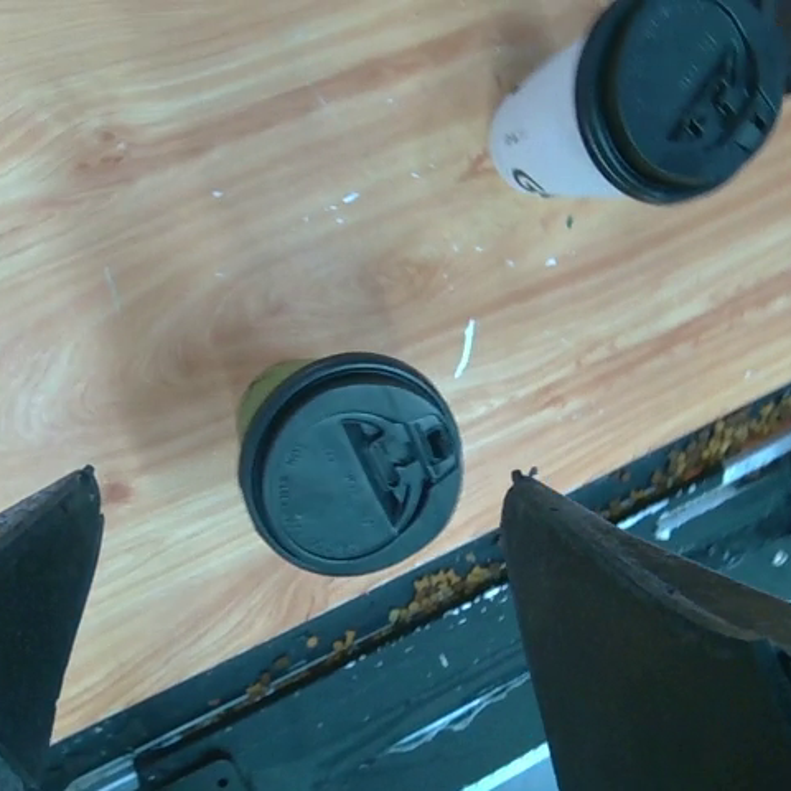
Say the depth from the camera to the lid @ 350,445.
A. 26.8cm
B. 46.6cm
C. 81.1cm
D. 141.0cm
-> A.
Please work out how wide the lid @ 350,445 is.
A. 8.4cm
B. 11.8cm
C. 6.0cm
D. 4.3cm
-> A.
